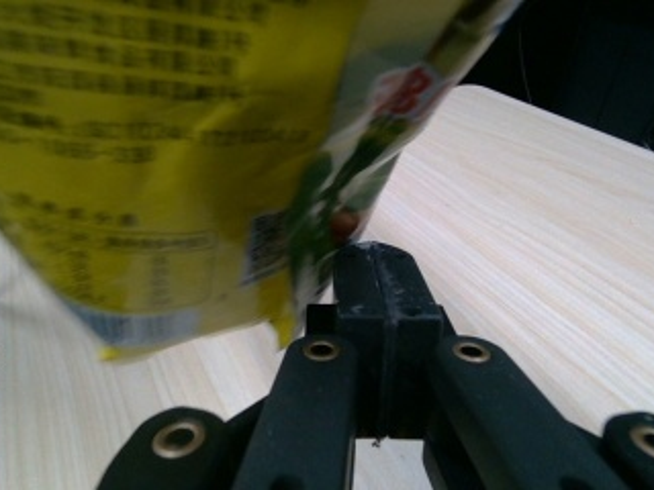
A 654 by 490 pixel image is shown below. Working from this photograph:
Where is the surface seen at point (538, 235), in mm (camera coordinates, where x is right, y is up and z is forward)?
(167, 7, 351)

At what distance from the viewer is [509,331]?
275 millimetres

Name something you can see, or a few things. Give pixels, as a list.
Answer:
- pouch (148, 154)

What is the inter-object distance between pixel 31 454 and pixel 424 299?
22.9 centimetres

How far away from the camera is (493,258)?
33.1cm

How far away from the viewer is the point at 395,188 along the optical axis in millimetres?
406

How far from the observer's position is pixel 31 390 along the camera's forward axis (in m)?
0.24

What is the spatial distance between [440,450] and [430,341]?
0.02 meters

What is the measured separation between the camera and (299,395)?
0.200 feet

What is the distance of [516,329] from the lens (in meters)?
0.28

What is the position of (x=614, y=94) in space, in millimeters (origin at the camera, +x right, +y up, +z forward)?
(788, 412, 1214)

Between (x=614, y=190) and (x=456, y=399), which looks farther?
(x=614, y=190)

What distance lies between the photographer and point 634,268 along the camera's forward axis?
321 mm

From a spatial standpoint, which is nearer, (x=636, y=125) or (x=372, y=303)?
(x=372, y=303)

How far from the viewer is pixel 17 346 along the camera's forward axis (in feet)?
0.88

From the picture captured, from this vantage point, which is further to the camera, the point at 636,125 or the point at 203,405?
the point at 636,125

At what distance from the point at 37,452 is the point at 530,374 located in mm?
261

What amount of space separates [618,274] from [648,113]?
1.17 meters
